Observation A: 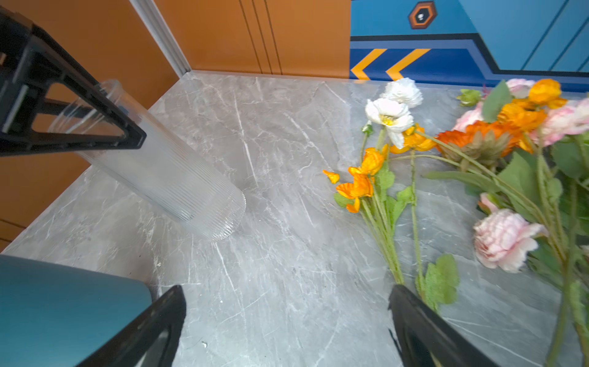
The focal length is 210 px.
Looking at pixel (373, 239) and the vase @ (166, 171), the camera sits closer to the vase @ (166, 171).
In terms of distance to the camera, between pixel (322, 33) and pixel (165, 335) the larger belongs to pixel (322, 33).
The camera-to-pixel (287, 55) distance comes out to 57.5 cm.
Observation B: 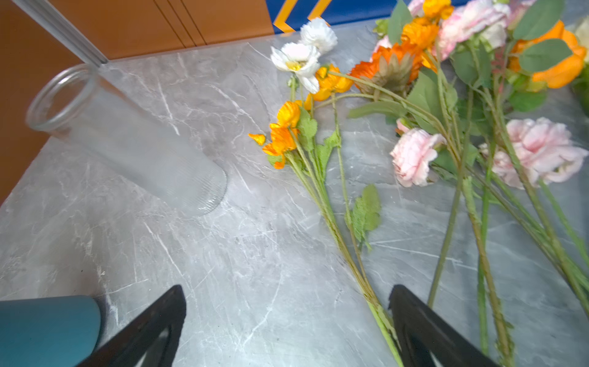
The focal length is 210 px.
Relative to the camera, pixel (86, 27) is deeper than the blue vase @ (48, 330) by 35.9 cm.
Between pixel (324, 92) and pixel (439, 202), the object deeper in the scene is pixel (324, 92).
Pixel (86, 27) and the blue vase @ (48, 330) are 74.4 cm apart.
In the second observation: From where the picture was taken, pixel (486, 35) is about 25.2 cm away.
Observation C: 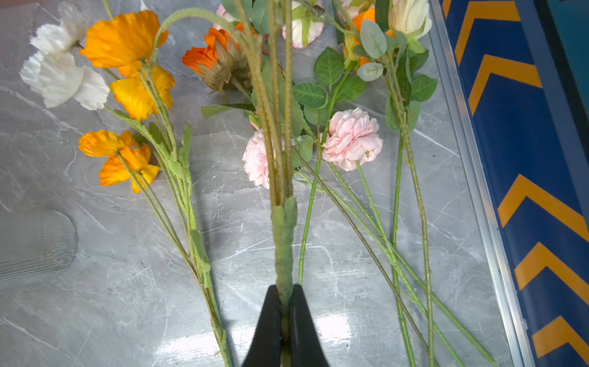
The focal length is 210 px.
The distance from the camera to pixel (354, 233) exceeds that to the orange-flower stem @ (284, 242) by 19.0 cm.
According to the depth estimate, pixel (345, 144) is 23.8 cm from the camera.
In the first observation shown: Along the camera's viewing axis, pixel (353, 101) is 46.5 cm out.
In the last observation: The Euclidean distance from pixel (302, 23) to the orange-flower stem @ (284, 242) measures 29.6 cm.
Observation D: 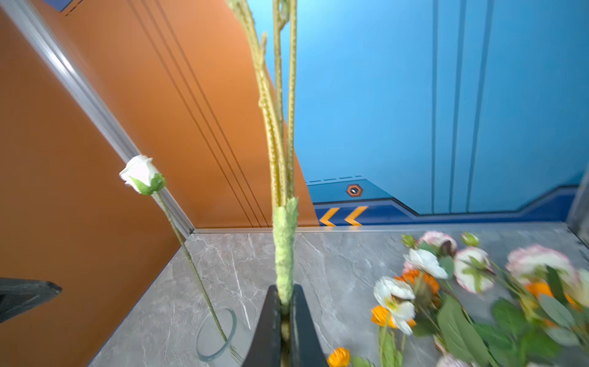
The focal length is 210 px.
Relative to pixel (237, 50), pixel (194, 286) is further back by 18.0 cm.
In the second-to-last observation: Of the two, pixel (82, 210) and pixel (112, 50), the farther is pixel (82, 210).
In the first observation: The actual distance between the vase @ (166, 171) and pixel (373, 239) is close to 27.7 cm.
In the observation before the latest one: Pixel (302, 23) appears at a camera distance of 27.9 cm.
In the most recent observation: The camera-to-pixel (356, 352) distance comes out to 39.2 cm.
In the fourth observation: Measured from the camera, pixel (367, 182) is 56.4 cm away.
